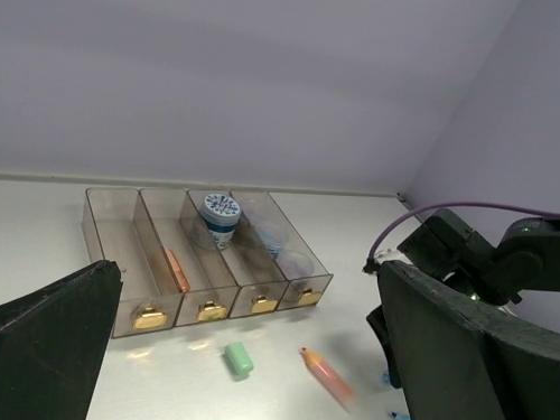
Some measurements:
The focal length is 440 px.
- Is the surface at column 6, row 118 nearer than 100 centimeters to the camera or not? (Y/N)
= Y.
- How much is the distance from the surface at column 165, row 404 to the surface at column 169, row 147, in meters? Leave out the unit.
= 0.478
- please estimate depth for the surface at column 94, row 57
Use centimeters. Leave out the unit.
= 66.0
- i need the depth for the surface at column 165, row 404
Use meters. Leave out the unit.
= 0.468
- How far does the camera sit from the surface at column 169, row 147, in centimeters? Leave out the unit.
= 80.6
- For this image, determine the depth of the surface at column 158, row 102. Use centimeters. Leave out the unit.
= 74.6
